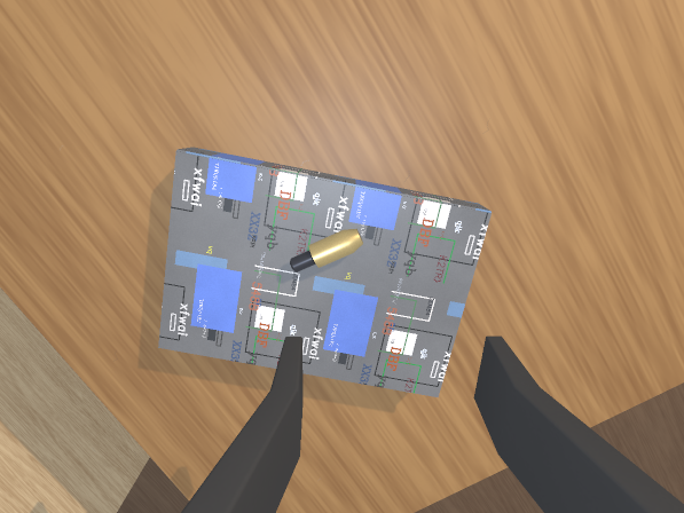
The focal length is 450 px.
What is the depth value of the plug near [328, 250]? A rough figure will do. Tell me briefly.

Roughly 25 cm.

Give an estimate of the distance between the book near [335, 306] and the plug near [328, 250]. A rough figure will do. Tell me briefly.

approx 4 cm

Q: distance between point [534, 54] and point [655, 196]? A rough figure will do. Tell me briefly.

Roughly 12 cm in a straight line.

